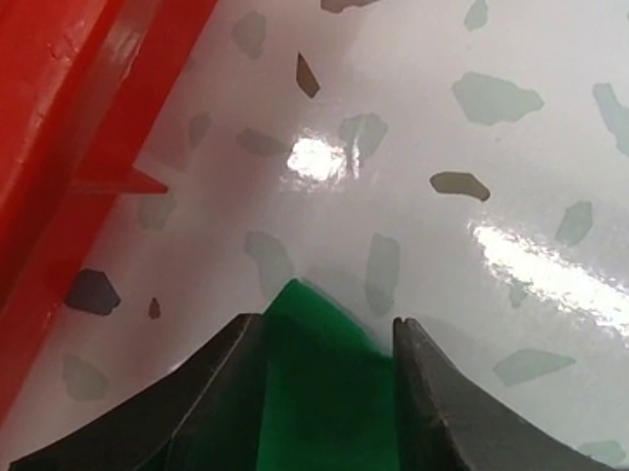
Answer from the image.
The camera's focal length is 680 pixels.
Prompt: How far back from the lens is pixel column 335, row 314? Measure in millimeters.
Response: About 161 mm from the camera.

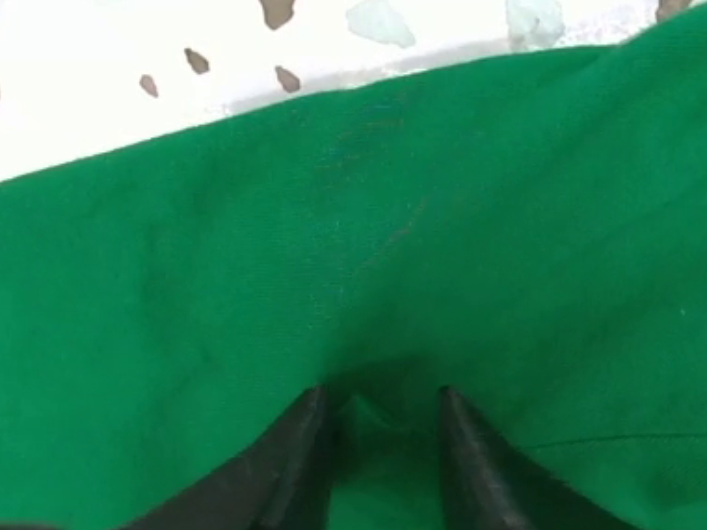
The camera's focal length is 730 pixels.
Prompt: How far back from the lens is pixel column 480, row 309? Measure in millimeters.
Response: About 145 mm from the camera.

